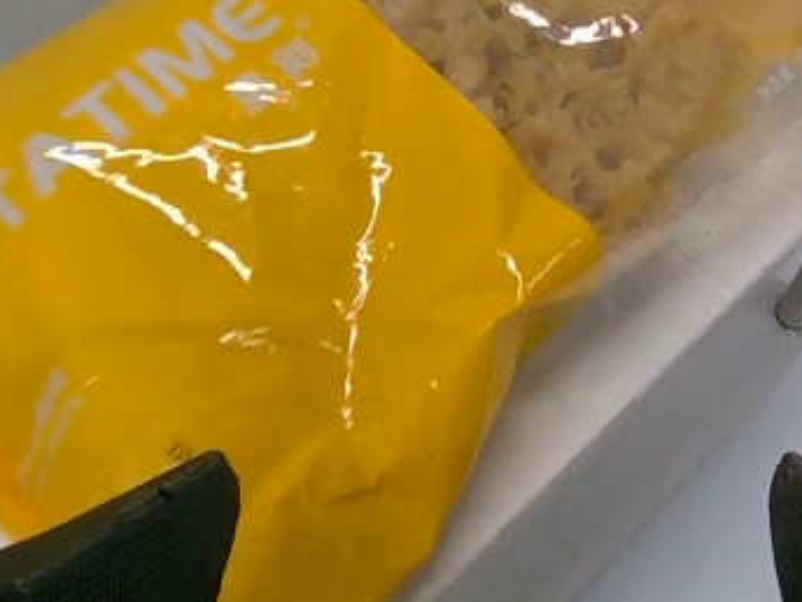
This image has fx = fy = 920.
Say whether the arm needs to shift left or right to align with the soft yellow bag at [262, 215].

Left

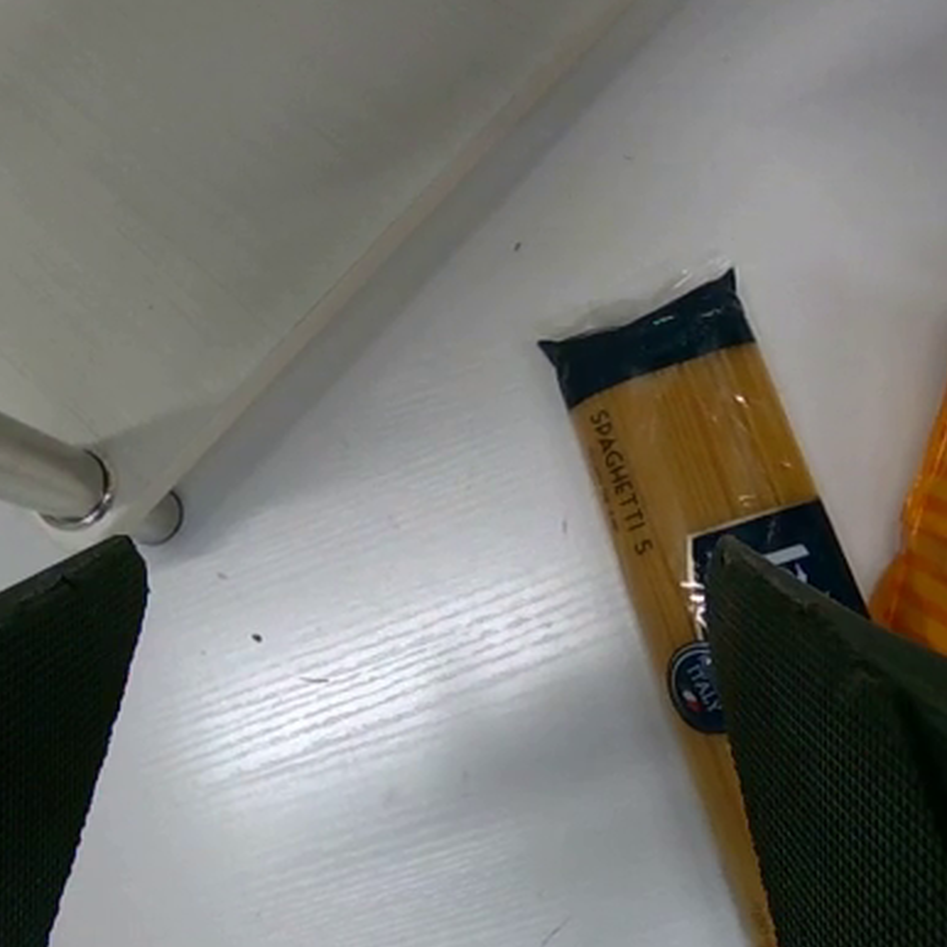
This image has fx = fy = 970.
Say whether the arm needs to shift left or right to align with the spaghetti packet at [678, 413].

Right

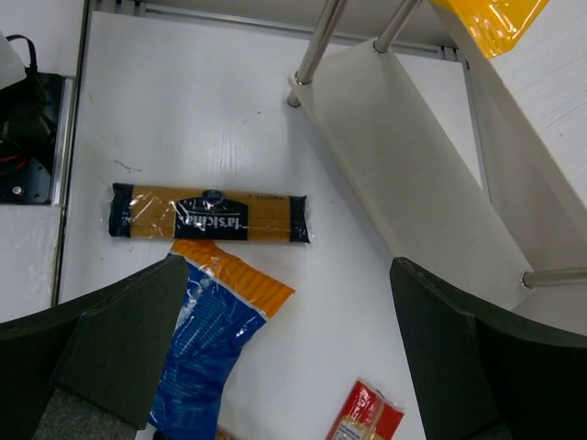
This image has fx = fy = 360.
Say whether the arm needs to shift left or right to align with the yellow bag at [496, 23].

Right

